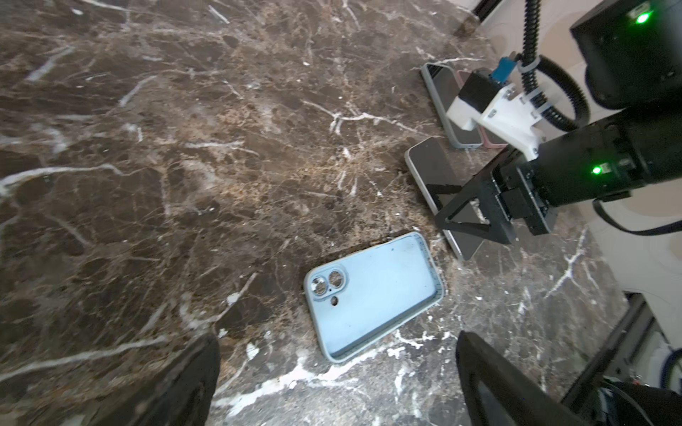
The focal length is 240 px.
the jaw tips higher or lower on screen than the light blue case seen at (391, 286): lower
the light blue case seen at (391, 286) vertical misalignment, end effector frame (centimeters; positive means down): +8.5
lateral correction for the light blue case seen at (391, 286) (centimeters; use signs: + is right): +5.8
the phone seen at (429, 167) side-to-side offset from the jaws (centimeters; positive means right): +12.3
